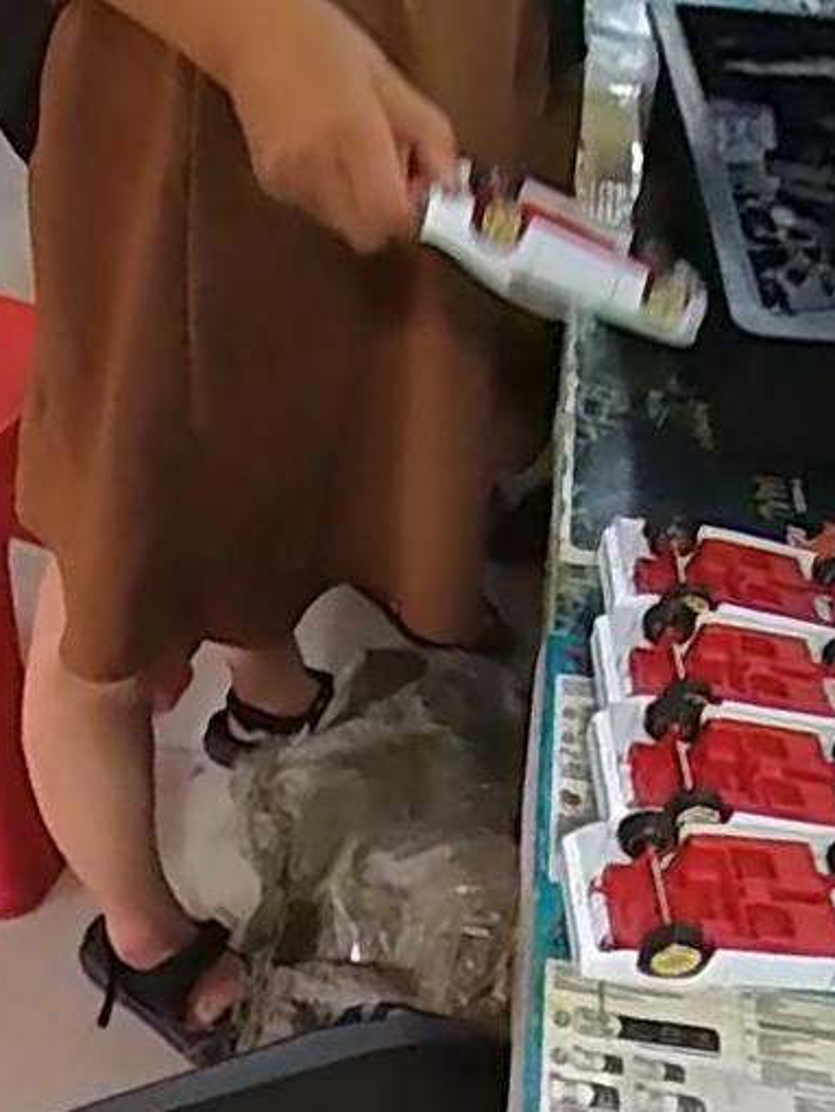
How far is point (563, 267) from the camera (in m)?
0.54
